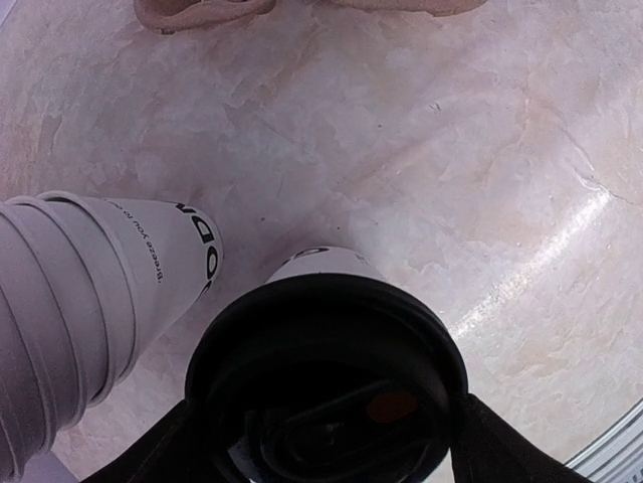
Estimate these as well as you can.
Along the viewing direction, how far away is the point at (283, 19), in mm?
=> 196 mm
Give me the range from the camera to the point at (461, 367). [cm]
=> 9.8 cm
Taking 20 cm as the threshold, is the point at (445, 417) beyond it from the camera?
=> nope
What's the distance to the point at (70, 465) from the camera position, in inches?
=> 12.2 in
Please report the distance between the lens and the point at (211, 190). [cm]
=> 22.0 cm
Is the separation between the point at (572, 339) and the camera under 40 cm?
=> yep
